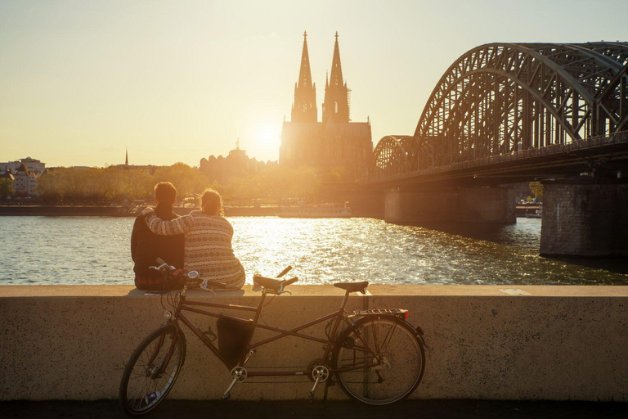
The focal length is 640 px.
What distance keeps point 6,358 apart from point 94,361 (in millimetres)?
799

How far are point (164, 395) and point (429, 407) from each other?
8.10ft

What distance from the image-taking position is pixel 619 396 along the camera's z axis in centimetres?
615

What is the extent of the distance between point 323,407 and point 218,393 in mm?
1042

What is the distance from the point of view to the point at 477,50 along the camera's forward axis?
77688mm

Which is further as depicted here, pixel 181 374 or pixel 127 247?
pixel 127 247

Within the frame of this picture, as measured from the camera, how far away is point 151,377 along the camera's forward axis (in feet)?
18.8

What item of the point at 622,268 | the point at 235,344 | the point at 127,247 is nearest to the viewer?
the point at 235,344

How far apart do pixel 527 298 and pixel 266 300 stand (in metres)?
2.50

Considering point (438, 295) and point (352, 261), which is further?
point (352, 261)

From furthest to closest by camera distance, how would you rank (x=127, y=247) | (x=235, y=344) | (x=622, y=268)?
(x=127, y=247) > (x=622, y=268) > (x=235, y=344)

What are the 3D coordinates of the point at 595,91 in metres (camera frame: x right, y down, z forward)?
(25.20, -10.57, 57.16)

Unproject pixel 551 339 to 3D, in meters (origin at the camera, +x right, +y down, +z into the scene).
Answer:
(2.29, 1.25, 6.17)

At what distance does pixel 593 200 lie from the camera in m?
42.6

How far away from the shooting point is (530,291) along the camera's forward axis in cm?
636

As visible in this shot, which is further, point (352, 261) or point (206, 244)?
point (352, 261)

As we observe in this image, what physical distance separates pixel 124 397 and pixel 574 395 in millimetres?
4213

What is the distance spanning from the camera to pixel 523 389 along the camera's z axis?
245 inches

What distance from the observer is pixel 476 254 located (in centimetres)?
4862

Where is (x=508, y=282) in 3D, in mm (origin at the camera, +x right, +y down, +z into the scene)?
(10105, 3808, 33250)

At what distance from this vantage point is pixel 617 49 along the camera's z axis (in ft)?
178

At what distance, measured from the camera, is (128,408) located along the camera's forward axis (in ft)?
18.2

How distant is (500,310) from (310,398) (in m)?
2.01
